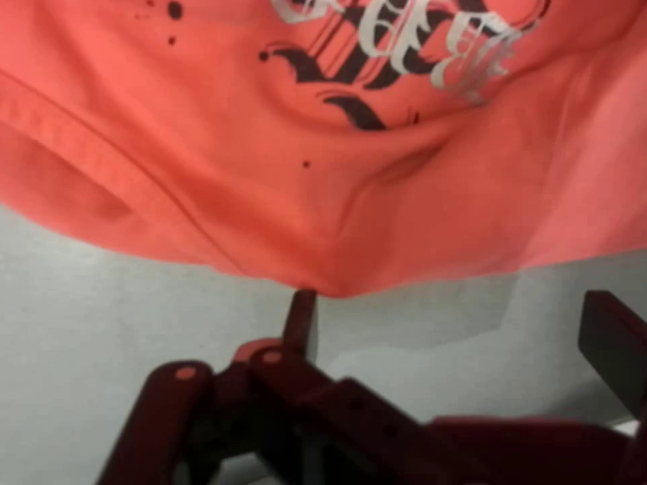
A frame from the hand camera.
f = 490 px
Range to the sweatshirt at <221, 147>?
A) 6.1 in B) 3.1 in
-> A) 6.1 in
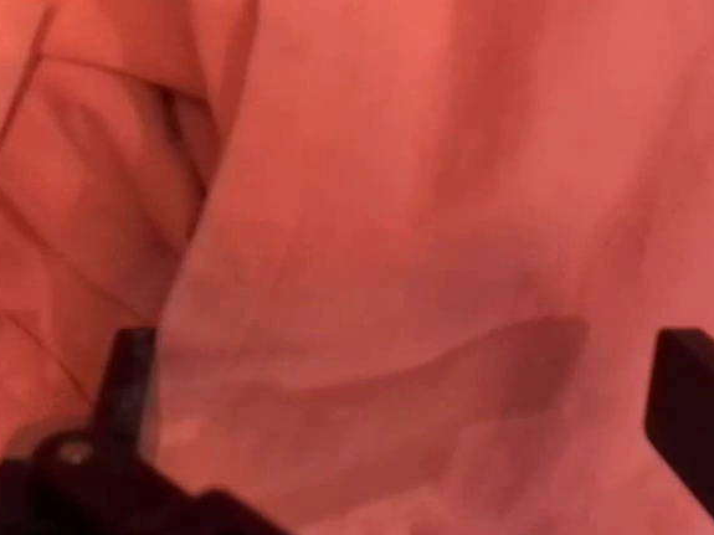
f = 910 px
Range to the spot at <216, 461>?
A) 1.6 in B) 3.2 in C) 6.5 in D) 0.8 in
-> C) 6.5 in
